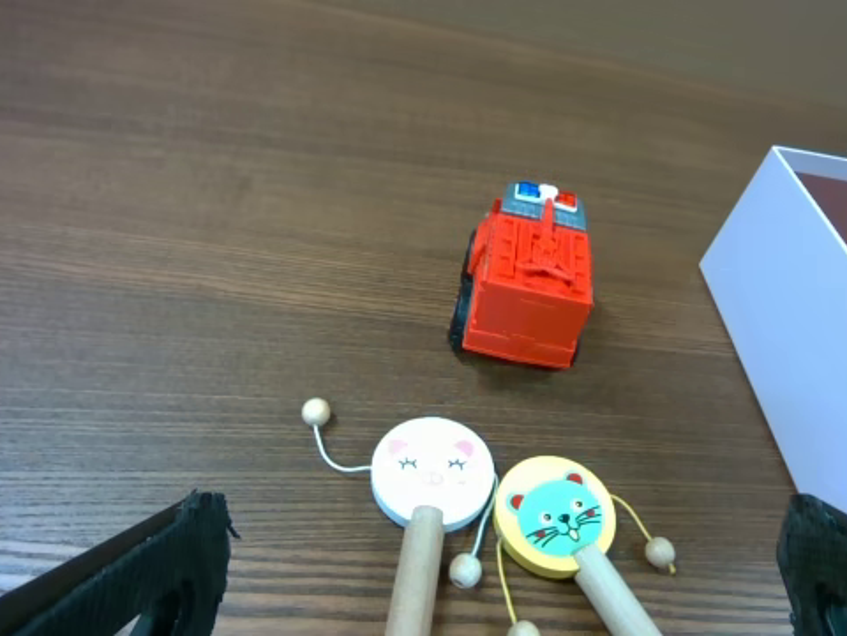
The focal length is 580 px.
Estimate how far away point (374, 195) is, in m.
0.357
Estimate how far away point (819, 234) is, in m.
0.273
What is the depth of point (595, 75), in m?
0.551
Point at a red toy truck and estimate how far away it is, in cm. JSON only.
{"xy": [524, 302], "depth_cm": 23.6}
